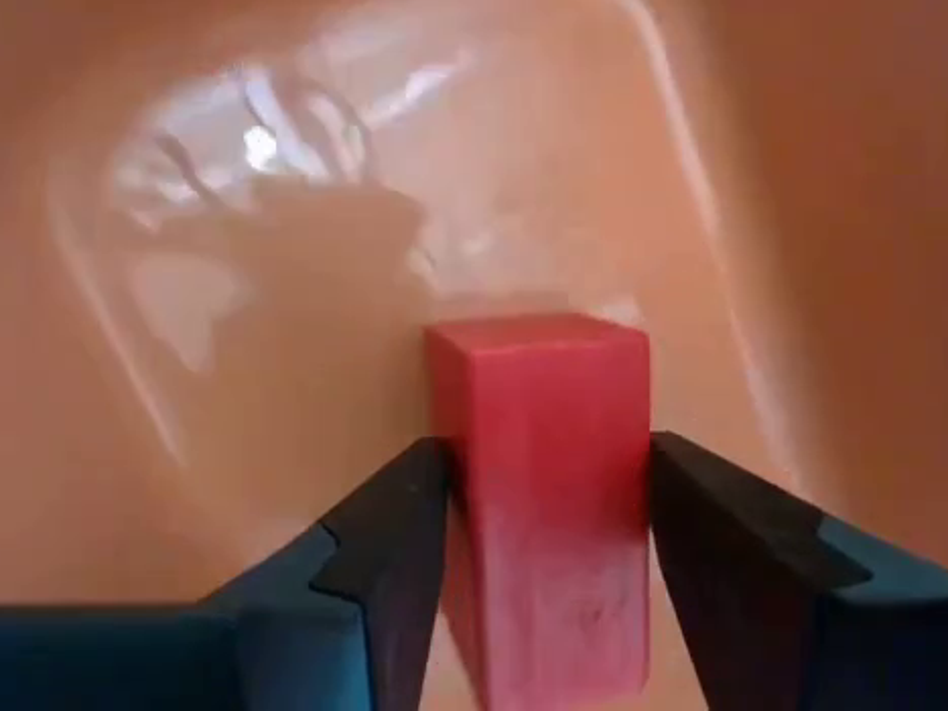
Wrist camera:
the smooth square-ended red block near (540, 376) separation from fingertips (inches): 0.9
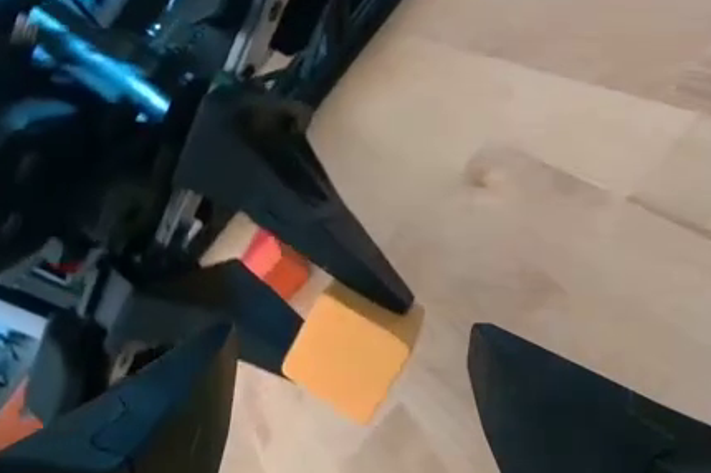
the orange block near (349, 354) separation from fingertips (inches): 1.5
